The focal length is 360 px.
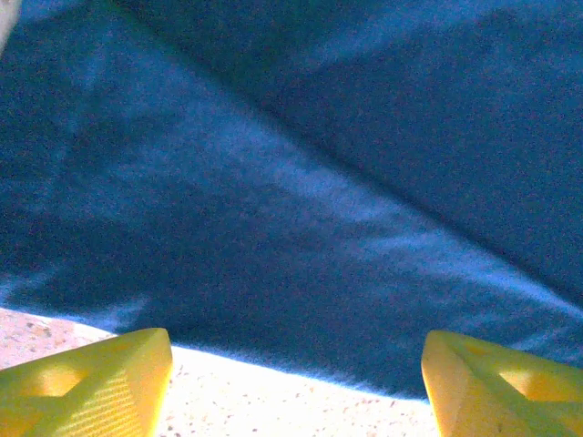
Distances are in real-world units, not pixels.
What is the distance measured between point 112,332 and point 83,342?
1.3 centimetres

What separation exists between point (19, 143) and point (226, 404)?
5.83 inches

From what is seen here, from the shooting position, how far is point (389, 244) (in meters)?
0.19

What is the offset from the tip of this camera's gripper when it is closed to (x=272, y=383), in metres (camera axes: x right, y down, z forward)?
(-0.011, 0.053, 0.092)

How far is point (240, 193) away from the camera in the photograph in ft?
0.51

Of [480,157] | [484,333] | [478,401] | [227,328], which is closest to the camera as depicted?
[478,401]

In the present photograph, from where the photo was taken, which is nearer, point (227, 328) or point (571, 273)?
point (227, 328)

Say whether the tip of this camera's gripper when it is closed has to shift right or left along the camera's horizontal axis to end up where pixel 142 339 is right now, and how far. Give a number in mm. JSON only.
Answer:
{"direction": "left", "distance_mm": 37}

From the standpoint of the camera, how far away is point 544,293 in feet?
0.75

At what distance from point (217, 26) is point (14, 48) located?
7.0 centimetres

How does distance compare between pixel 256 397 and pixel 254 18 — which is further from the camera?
pixel 256 397

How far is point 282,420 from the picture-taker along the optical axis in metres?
0.19

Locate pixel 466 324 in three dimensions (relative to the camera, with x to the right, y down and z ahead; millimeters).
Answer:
(107, 65, 215)

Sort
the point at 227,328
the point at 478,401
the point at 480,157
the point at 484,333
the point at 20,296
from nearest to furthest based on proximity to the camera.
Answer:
the point at 478,401 < the point at 20,296 < the point at 227,328 < the point at 480,157 < the point at 484,333

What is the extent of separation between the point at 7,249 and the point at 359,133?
152mm

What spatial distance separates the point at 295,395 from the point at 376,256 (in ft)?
0.29

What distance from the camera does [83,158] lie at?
0.439ft

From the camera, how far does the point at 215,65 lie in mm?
140

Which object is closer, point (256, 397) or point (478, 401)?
point (478, 401)

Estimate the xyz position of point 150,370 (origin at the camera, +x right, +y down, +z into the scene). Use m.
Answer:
(-0.033, 0.036, 0.083)

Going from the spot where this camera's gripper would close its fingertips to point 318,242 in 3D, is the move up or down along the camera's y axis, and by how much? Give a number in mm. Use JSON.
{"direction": "up", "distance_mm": 22}

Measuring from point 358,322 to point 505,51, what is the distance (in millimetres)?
160

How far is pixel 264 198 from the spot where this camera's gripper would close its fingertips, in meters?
0.08

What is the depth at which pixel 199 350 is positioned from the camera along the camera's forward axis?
0.17m

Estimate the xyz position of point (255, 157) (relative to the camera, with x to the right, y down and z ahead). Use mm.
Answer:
(-16, -26, 153)

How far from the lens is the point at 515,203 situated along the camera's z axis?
0.21 metres

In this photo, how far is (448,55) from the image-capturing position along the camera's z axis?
6.74 inches
